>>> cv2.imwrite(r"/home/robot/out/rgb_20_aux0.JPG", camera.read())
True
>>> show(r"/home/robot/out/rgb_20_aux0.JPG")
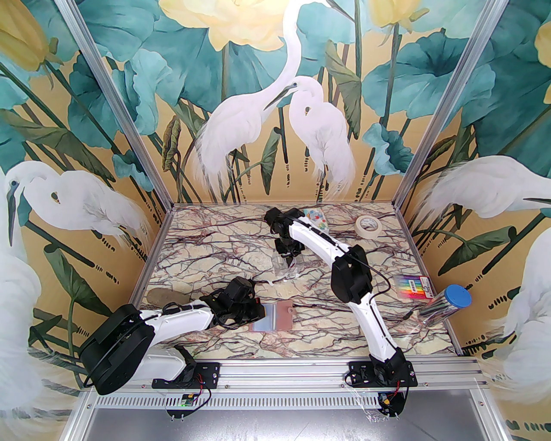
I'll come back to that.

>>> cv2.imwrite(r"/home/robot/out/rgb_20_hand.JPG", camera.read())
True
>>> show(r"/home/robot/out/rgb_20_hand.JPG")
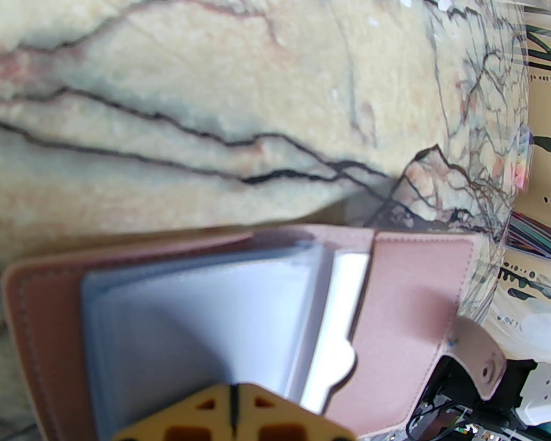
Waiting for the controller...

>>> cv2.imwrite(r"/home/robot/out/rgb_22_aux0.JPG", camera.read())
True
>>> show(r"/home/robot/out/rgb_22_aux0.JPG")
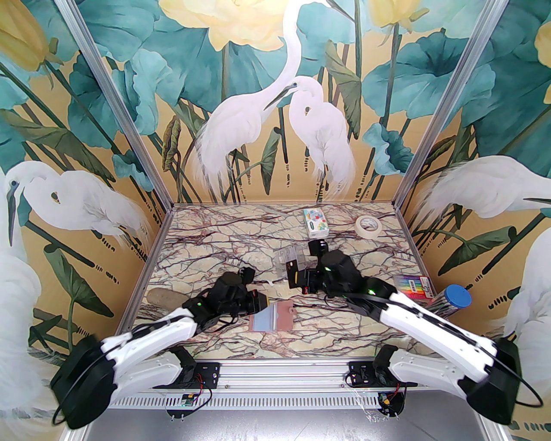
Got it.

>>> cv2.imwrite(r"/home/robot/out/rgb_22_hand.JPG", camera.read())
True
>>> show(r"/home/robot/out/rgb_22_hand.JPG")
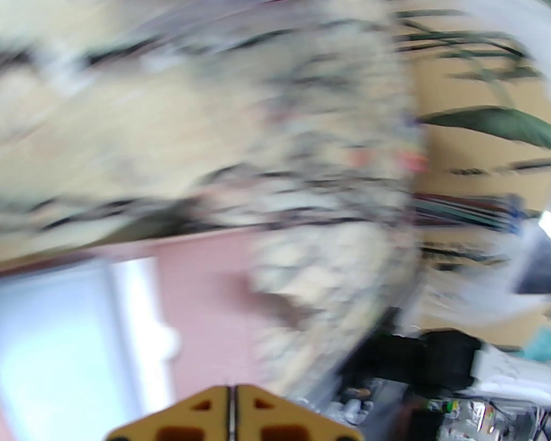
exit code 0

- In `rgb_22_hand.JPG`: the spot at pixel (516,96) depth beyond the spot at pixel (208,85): 12.9 inches
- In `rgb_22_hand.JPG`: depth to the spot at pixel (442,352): 14.7 inches
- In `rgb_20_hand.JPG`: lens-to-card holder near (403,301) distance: 4.7 inches
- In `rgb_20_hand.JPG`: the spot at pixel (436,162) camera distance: 6.6 inches
